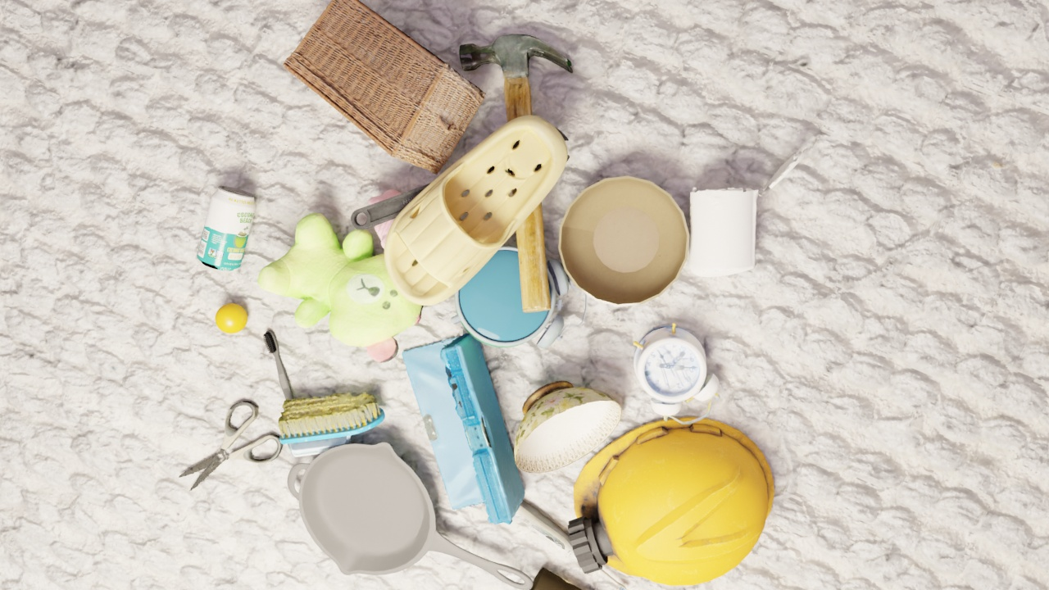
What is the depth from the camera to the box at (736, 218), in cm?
86.5
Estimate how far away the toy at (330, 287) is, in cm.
94.1
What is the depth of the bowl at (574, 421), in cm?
92.4
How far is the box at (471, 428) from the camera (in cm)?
95.0
